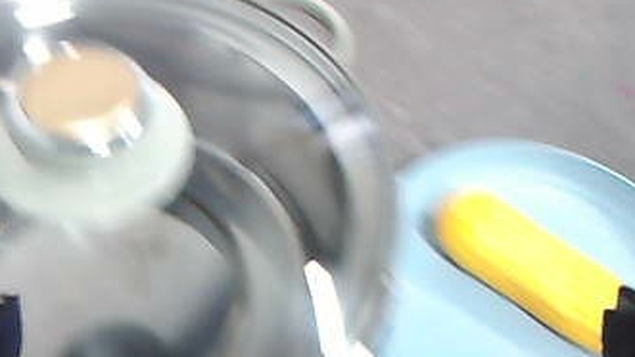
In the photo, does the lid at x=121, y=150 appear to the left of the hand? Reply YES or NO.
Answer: YES
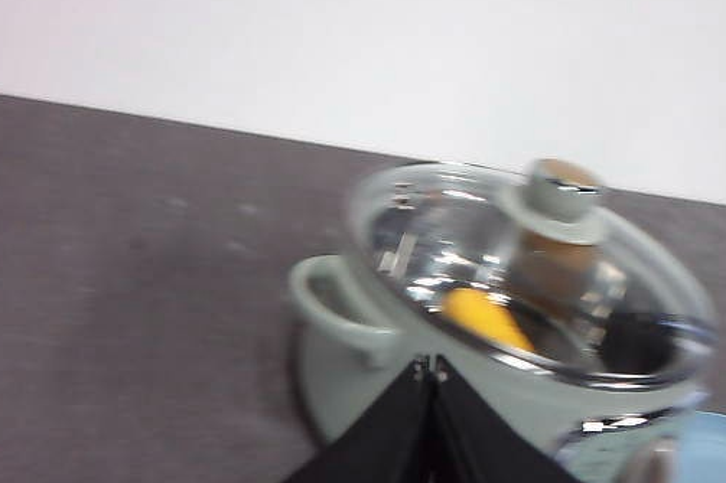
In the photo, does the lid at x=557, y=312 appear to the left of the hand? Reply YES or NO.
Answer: NO
